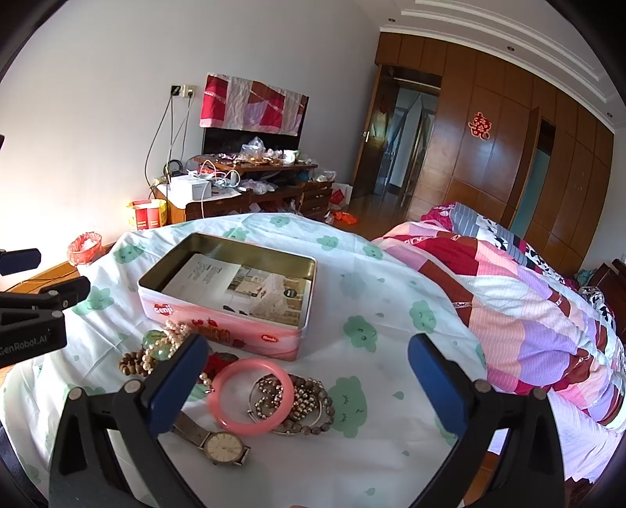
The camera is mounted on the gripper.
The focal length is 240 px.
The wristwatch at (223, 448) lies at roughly 0.141 meters from the camera.
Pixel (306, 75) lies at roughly 1.664 meters from the camera.
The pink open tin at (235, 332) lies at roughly 0.229 meters from the camera.
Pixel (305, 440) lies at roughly 0.168 meters from the camera.
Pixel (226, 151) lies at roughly 1.437 meters from the camera.
